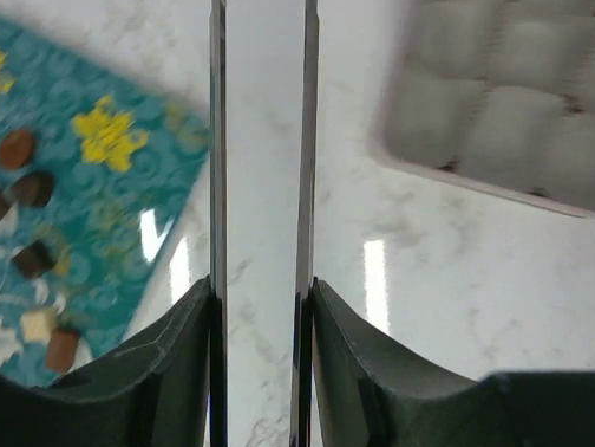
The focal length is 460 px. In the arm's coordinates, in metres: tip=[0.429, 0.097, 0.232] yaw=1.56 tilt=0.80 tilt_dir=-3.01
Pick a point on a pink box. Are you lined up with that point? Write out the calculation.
Pink box: pixel (529, 71)
Going straight down, the gripper lands at: (303, 229)
Offset right in the image ~ 0.155 m
Offset up in the image ~ 0.112 m
Image right, in the arm's axes = (cos(yaw), sin(yaw)) = (cos(1.56), sin(1.56)) = (0.011, 1.000)
Image up, in the arm's axes = (-sin(yaw), cos(yaw)) = (-1.000, 0.011)
Move = offset right * image right + offset up * image up = 0.155 * (0.011, 1.000) + 0.112 * (-1.000, 0.011) = (-0.110, 0.156) m
Target = tip + move = (0.429, 0.097) + (-0.110, 0.156) = (0.319, 0.253) m
Length of the move = sqrt((-0.110)**2 + 0.156**2) = 0.191 m
Lined up (within 0.02 m)? 0.191 >= 0.02, so no
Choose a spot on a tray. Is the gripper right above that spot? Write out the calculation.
Tray: pixel (116, 214)
Going straight down, the gripper lands at: (303, 229)
Offset right in the image ~ -0.155 m
Offset up in the image ~ 0.011 m
Image right, in the arm's axes = (cos(yaw), sin(yaw)) = (cos(1.56), sin(1.56)) = (0.011, 1.000)
Image up, in the arm's axes = (-sin(yaw), cos(yaw)) = (-1.000, 0.011)
Move = offset right * image right + offset up * image up = -0.155 * (0.011, 1.000) + 0.011 * (-1.000, 0.011) = (-0.013, -0.155) m
Target = tip + move = (0.429, 0.097) + (-0.013, -0.155) = (0.416, -0.058) m
Length of the move = sqrt((-0.013)**2 + (-0.155)**2) = 0.156 m
Lined up (within 0.02 m)? 0.156 >= 0.02, so no
